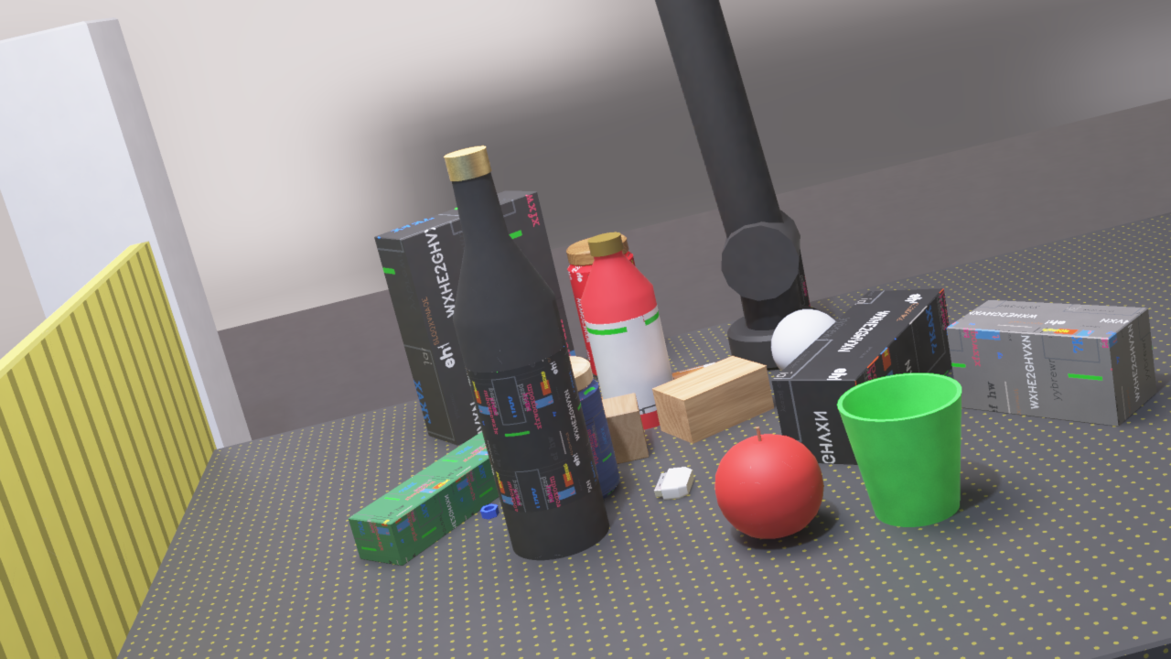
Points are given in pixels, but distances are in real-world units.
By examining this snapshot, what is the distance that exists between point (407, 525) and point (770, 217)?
453mm

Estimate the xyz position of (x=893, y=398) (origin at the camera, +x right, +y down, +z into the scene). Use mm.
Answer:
(219, 49, 924)

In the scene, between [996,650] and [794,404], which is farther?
[794,404]

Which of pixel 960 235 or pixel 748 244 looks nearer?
pixel 748 244

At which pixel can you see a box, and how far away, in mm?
(859, 358), 1011 mm

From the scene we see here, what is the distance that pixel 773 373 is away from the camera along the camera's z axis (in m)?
1.23

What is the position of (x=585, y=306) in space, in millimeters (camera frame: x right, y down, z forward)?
(0, -21, 1148)

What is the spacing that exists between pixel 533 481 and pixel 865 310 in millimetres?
354

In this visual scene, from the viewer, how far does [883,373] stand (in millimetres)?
1014

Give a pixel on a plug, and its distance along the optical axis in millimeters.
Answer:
(674, 483), 1011 millimeters

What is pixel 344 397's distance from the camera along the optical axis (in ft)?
13.99

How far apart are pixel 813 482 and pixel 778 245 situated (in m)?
0.36

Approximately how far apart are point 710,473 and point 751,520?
0.518 ft

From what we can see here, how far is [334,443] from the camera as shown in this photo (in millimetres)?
1318

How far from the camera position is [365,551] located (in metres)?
1.03

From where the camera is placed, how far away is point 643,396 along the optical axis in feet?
3.79

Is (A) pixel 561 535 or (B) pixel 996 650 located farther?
(A) pixel 561 535

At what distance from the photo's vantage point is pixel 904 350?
3.449 feet

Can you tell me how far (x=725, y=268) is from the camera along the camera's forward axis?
1.22 metres
